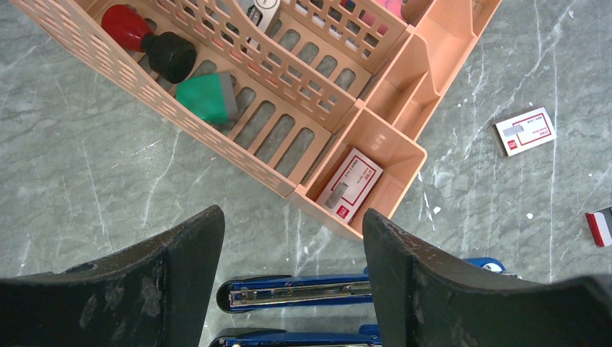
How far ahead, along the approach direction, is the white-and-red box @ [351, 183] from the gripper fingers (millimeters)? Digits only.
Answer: 103
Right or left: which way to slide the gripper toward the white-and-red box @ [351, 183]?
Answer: right
